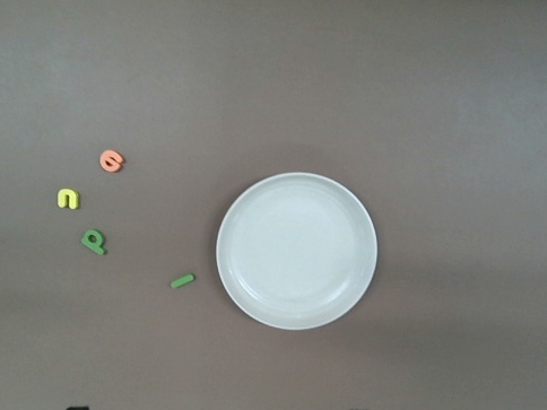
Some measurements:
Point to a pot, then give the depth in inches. not visible
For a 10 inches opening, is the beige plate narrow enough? yes
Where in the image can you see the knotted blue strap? knotted blue strap not found
